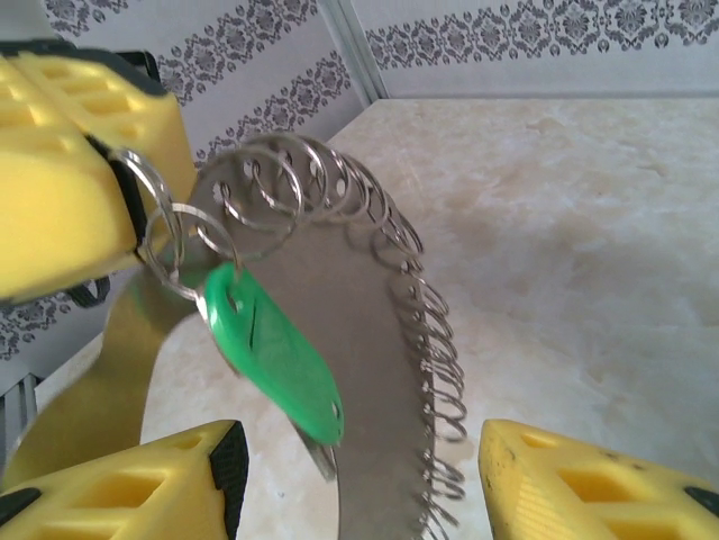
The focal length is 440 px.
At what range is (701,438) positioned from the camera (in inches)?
9.44

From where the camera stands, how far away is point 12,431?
54.3 cm

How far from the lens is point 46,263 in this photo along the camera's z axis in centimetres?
7.9

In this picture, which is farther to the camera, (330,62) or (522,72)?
(330,62)

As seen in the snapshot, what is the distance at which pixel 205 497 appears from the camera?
72 mm

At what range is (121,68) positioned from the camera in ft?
0.37

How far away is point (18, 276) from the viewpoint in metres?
0.08

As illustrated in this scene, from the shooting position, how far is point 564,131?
49.2 cm

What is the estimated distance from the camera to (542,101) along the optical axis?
21.90 inches

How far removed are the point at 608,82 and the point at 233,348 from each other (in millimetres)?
604

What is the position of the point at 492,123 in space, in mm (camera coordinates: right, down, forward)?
(173, -197, 572)

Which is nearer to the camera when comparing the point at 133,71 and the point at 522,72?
the point at 133,71

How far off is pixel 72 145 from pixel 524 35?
0.62 m

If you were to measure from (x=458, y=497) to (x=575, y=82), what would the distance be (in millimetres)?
518

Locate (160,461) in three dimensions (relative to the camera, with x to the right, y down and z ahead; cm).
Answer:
(-3.3, 3.1, 7.2)

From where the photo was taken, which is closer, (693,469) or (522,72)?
(693,469)

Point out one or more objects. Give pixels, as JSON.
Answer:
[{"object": "key", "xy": [275, 354]}]

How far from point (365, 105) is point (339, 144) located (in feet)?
0.53
